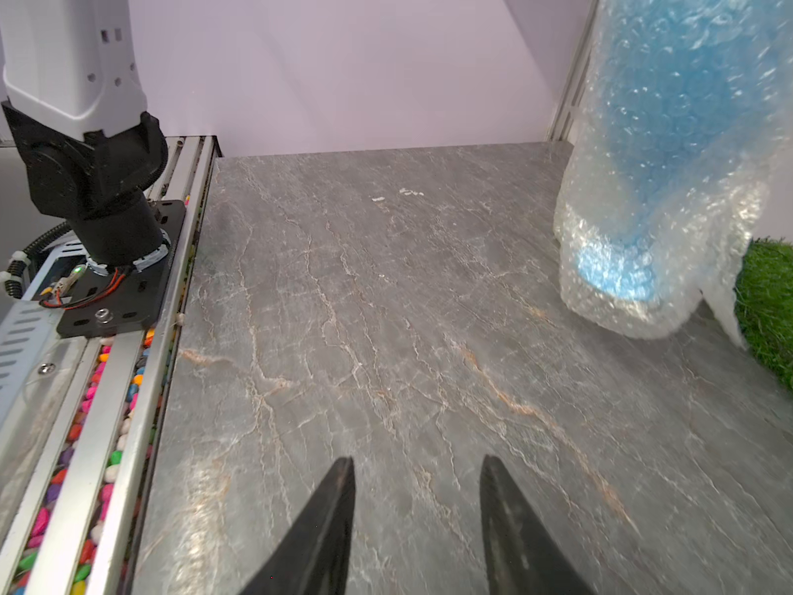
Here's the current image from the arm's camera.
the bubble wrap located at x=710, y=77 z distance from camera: 15 cm
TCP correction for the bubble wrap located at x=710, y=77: Right by 13 cm, then up by 10 cm
